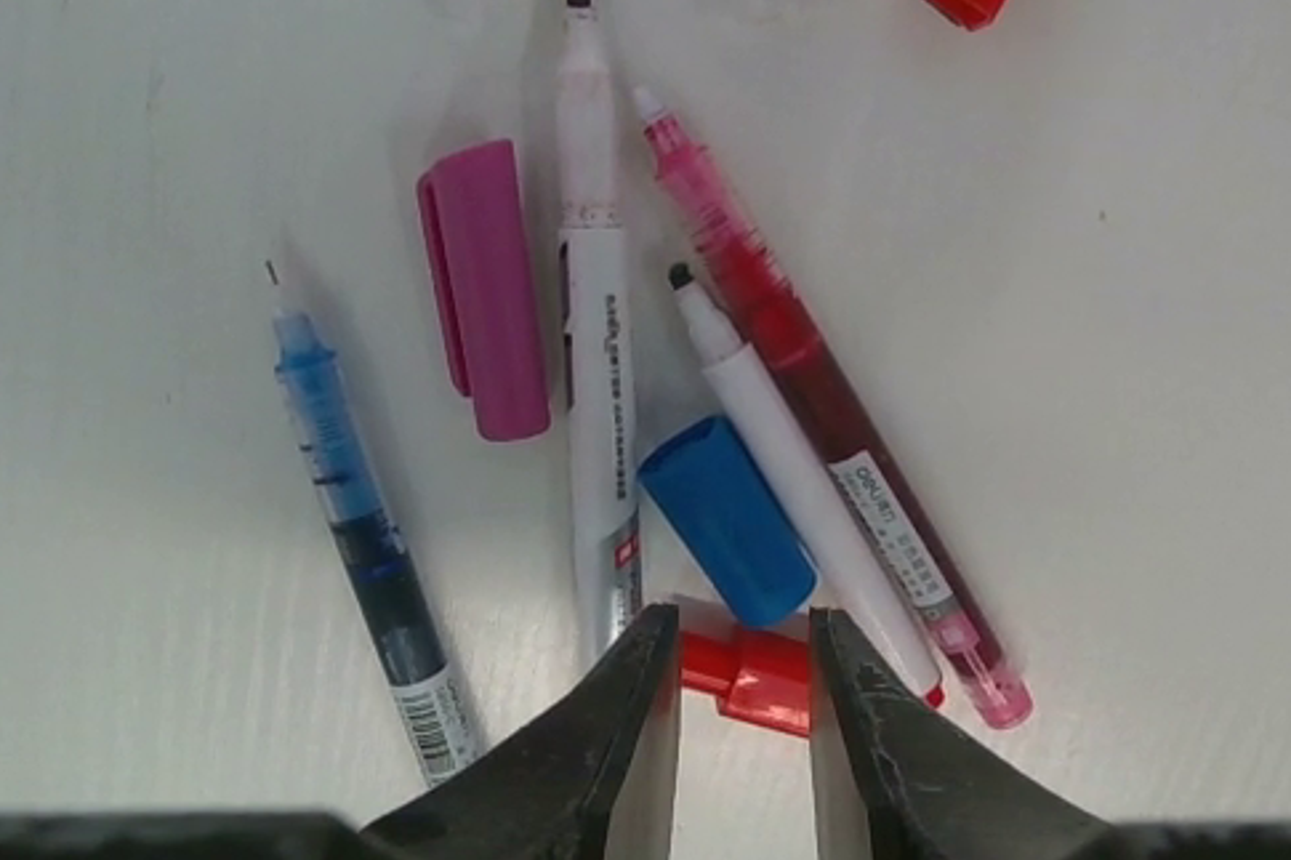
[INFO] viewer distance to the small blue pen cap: 157 millimetres
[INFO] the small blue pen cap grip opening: 15 millimetres
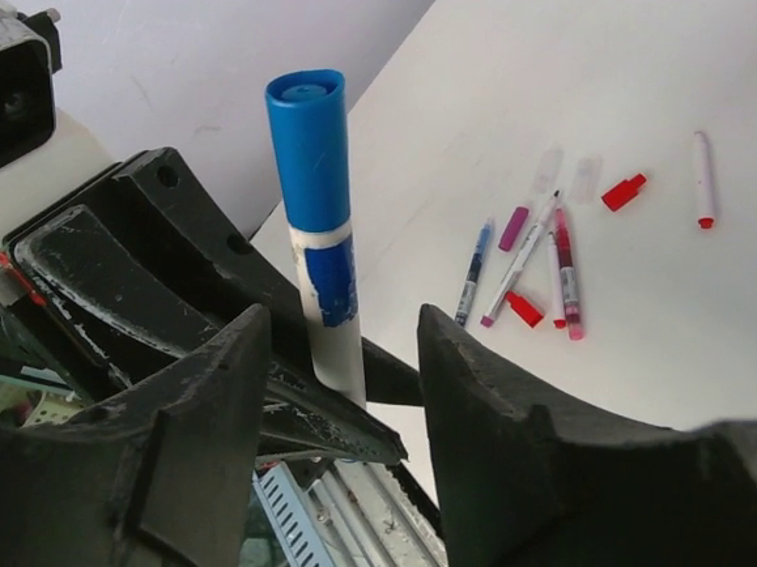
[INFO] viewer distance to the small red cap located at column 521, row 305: 416 millimetres
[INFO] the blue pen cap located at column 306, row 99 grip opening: 14 millimetres
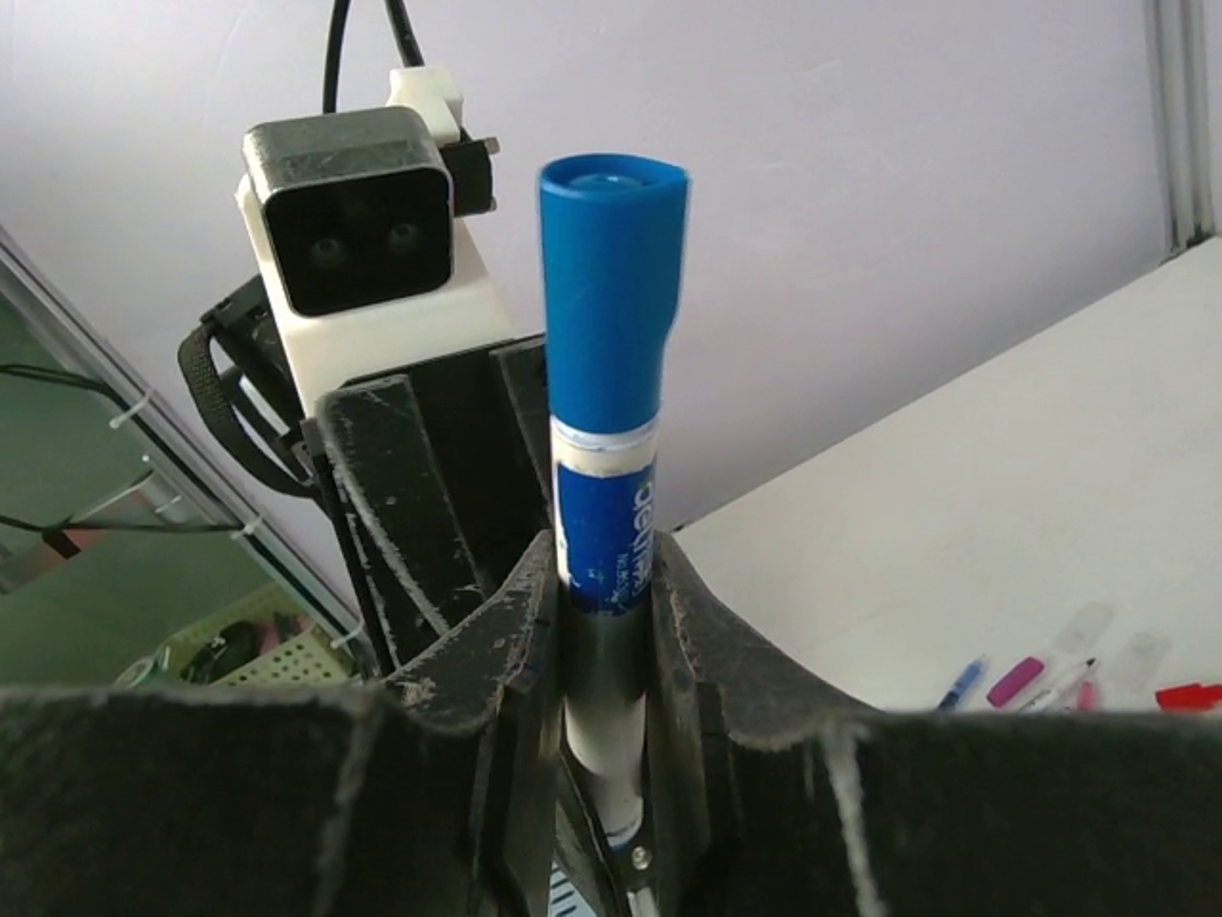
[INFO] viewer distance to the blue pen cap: 79 millimetres
